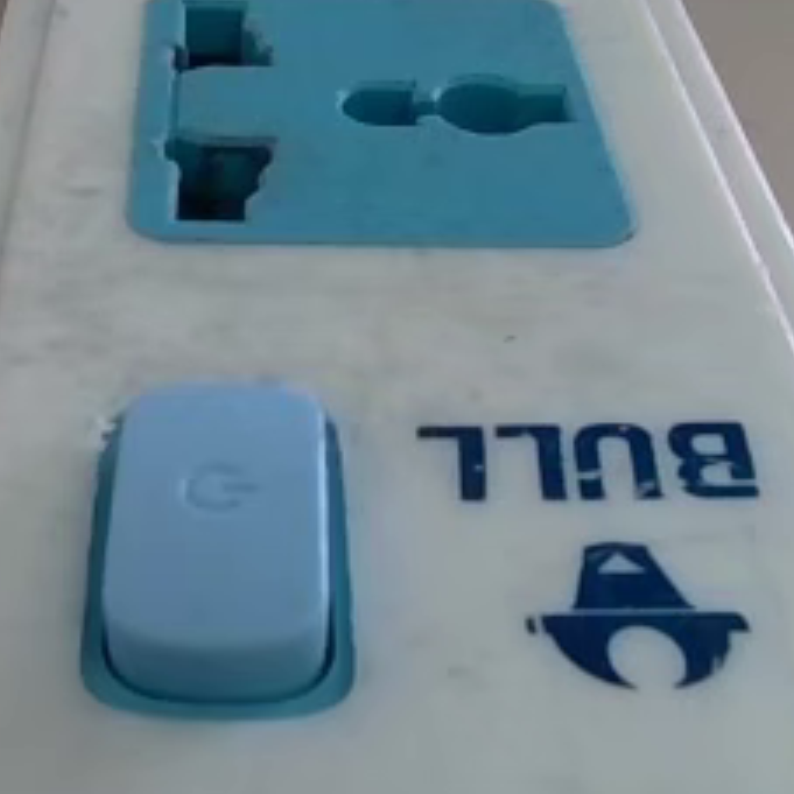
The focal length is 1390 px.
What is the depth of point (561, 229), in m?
0.09
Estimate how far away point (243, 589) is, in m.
0.06
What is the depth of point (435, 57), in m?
0.10
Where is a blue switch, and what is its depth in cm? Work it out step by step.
Pixel: (218, 540)
Edges: (99, 545), (337, 545)
Size in the image = 337 - 99 = 238 px
True size ≈ 1.1 cm
Depth = focal length × true size / size in the image = 1390 × 1.1 / 238 = 6.4 cm
